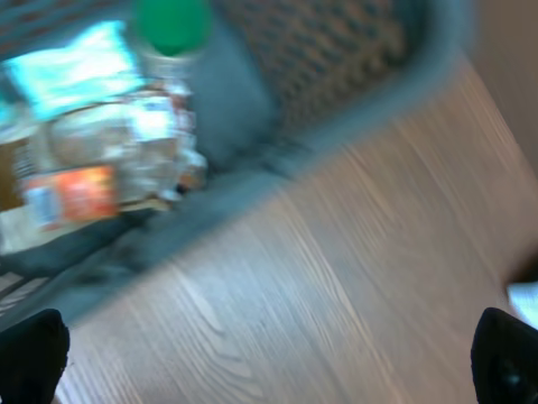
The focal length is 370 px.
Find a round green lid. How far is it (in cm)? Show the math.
Location: (173, 21)
Opposite edges: (137, 28), (210, 28)
Size in pixels = 210 - 137 = 73 px
Real size: about 7.2 cm
Depth = focal length * real size / size in pixels = 370 * 7.2 / 73 = 36.5 cm
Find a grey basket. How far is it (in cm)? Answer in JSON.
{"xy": [315, 66], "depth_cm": 35.5}
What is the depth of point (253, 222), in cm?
47.3
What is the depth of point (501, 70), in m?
0.571
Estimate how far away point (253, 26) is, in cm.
40.6
